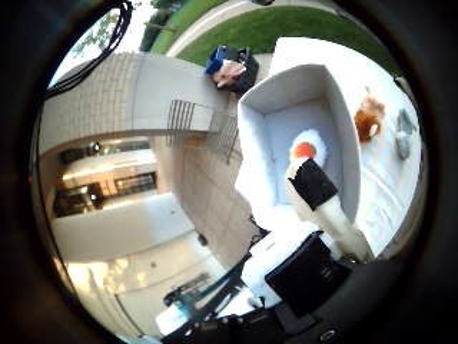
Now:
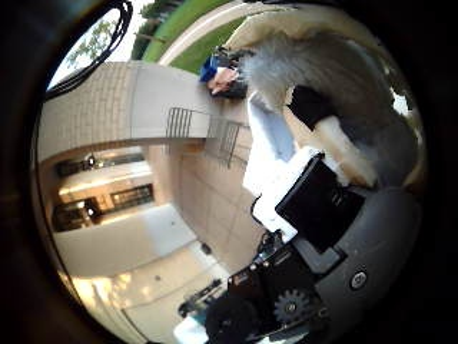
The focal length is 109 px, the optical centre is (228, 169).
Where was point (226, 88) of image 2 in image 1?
[232, 81]
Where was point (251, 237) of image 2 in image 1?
[244, 234]
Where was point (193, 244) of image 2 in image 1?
[191, 234]
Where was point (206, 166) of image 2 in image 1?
[208, 159]
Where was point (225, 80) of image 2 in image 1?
[231, 74]
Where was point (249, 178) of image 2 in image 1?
[241, 181]
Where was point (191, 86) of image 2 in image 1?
[195, 78]
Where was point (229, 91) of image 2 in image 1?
[235, 84]
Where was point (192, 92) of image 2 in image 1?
[197, 84]
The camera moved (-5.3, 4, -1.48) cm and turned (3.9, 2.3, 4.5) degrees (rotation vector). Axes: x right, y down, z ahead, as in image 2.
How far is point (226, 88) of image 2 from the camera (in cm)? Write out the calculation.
Match in image 1: (232, 81)
Lens distortion: too large to triangulate
Estimated depth ≈ 109.3 cm
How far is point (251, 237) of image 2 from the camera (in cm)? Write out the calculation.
Match in image 1: (244, 234)
Lens distortion: too large to triangulate
Estimated depth ≈ 153.6 cm
